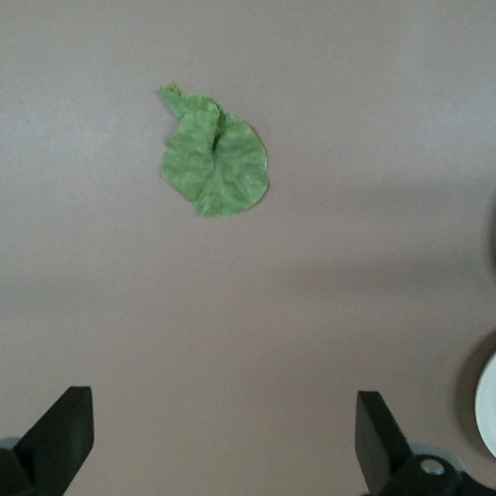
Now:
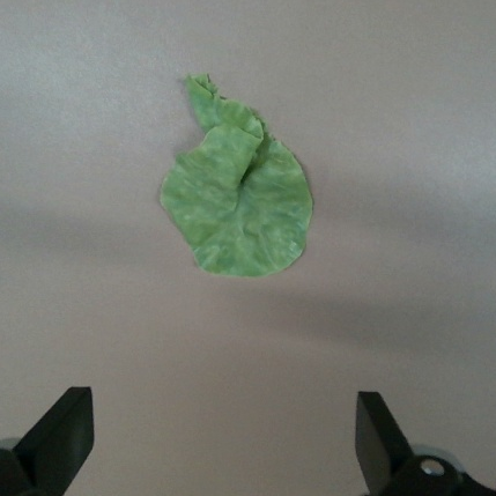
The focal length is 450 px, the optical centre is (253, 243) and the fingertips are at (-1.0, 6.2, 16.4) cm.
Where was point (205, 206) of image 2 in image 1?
[193, 170]
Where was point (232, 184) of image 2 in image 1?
[207, 150]
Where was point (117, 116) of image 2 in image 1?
[119, 126]
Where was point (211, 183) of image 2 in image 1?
[192, 153]
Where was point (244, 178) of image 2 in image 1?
[214, 145]
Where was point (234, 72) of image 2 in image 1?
[190, 77]
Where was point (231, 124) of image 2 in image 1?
[196, 109]
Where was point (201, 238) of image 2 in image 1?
[196, 194]
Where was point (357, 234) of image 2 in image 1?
[303, 164]
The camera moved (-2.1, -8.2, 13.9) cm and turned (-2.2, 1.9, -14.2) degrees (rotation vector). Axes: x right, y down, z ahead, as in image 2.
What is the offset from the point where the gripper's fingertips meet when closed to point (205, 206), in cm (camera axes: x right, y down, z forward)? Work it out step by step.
Match in image 1: (193, 170)
Lens distortion: small
With the camera's turn undone = (193, 170) rotated by (2.2, -1.9, 14.2) degrees = (200, 137)
Parallax in y = 137 - 206 = -69 px
Pixels from centre = 137 - 243 = -106 px
Depth = (focal length * move down - pixels from centre * move ahead) / parallax = (450 * (-8.2) - (-106) * 13.9) / (-69) = (-3690 - (-1473.4)) / (-69) = -2216.6 / (-69) = 32.1 cm
Right of the camera = (x - centre x) * depth / focal length = (205 - 253) * 32.1 / 450 = -3.4 cm
Down from the camera = (y - centre y) * depth / focal length = (206 - 243) * 32.1 / 450 = -2.6 cm
Offset = (right, down, depth) - fingertips = (-3.4, -2.6, 32.1) - (-1.0, 6.2, 16.4) = (-2.4, -8.8, 15.7) cm
Between the fingers? no
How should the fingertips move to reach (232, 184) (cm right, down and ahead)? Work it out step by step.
Match in image 1: (207, 150)
Lens distortion: small
With the camera's turn undone = (207, 150) rotated by (2.2, -1.9, 14.2) degrees = (218, 121)
Parallax in y = 121 - 184 = -63 px
Pixels from centre = 121 - 243 = -122 px
Depth = (focal length * move down - pixels from centre * move ahead) / parallax = (450 * (-8.2) - (-122) * 13.9) / (-63) = (-3690 - (-1695.8)) / (-63) = -1994.2 / (-63) = 31.7 cm
Right of the camera = (x - centre x) * depth / focal length = (232 - 253) * 31.7 / 450 = -1.5 cm
Down from the camera = (y - centre y) * depth / focal length = (184 - 243) * 31.7 / 450 = -4.2 cm
Offset = (right, down, depth) - fingertips = (-1.5, -4.2, 31.7) - (-1.0, 6.2, 16.4) = (-0.5, -10.4, 15.3) cm
Between the fingers? no
